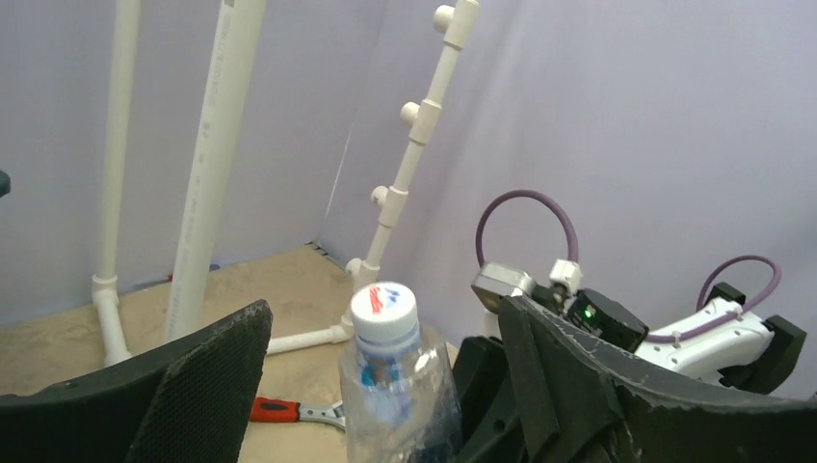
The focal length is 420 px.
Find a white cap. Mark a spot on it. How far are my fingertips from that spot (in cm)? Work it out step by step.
Where the fingertips would meet: at (393, 302), depth ≈ 14.8 cm
White cap: at (383, 303), depth ≈ 19.0 cm
Forward = object depth - fingertip depth = 19.0 - 14.8 = 4.2 cm
Right of the fingertips ≈ -0.6 cm
Down from the fingertips ≈ 0.7 cm
Distance = √(forward² + right² + down²) = √(4.2² + (-0.6)² + 0.7²) = 4.3 cm
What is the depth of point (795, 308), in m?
0.640
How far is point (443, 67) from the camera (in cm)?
62.1
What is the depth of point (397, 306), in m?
0.189
